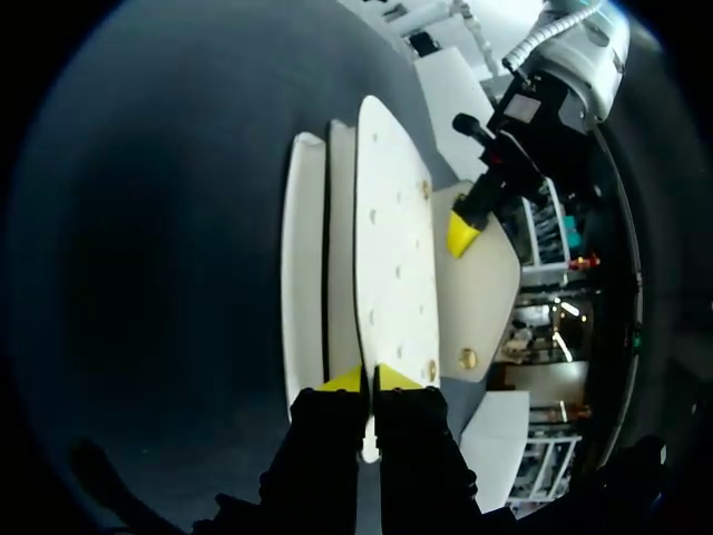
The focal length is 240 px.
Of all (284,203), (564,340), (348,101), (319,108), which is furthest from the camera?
(564,340)

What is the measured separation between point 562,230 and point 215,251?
2665 mm

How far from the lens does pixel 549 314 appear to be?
2833 mm

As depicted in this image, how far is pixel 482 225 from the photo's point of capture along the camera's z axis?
18.1cm

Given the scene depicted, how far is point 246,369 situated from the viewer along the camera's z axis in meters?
0.103

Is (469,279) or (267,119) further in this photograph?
(469,279)

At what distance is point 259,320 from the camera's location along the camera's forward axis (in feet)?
0.371

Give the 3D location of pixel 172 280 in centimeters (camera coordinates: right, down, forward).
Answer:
(-8.6, 0.2, 7.8)

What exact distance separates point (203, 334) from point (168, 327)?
1.8 cm

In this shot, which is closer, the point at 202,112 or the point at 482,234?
the point at 202,112

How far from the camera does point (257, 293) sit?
11.5cm

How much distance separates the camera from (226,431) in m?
0.084

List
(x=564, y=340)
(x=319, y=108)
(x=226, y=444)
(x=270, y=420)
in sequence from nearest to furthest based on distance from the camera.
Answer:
(x=226, y=444) < (x=270, y=420) < (x=319, y=108) < (x=564, y=340)

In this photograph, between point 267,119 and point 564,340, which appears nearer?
point 267,119

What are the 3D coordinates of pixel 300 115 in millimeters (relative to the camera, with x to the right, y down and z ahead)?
(-52, -123, 144)

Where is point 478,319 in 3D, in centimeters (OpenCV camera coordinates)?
(9.2, 3.6, 18.0)

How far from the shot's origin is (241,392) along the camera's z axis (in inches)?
3.82

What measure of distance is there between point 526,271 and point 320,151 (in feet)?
7.860

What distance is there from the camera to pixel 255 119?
0.374 feet

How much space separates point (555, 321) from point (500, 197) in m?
3.882

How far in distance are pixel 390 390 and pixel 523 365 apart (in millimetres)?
4102

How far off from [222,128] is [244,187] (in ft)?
0.137

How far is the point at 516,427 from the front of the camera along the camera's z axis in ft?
1.192
